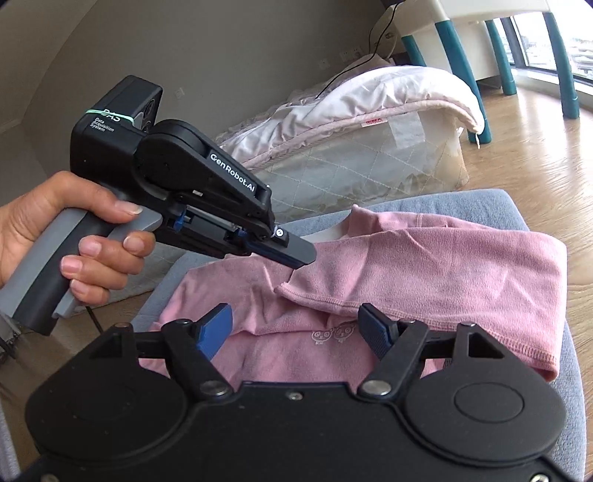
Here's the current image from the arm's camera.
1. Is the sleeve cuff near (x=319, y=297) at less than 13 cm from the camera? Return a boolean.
false
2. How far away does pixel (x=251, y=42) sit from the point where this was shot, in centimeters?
approximately 169.7 cm
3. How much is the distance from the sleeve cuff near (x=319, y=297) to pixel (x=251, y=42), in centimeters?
approximately 217.0 cm
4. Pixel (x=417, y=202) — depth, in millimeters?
approximately 286 mm
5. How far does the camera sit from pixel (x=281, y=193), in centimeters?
approximately 49.1 cm
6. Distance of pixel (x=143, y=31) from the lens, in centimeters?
approximately 157.1 cm
